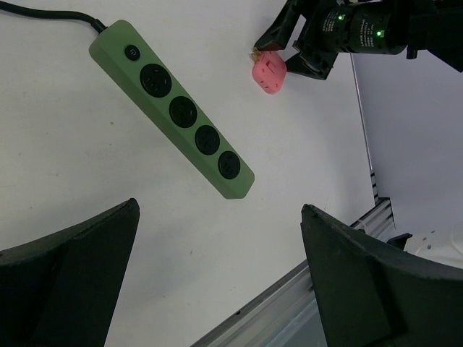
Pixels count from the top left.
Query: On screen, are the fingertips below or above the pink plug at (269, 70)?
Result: below
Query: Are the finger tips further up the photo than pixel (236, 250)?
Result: yes
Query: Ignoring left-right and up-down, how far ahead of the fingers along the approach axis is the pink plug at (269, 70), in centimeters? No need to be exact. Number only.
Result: 34
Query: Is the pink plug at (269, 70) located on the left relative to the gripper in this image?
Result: no
